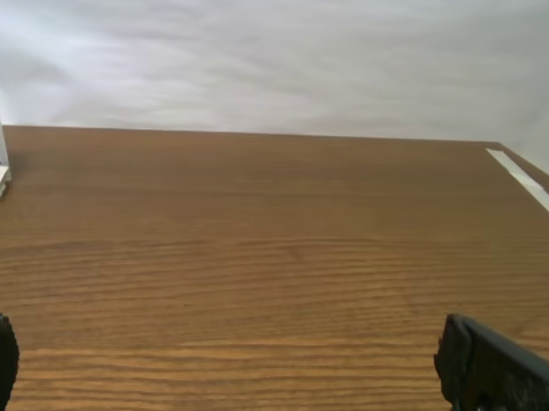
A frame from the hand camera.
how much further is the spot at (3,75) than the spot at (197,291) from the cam Approximately 17.2 cm
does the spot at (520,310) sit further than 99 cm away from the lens Nope
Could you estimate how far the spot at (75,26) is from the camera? Approximately 51.4 cm
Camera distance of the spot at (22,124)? Approximately 56.0 cm
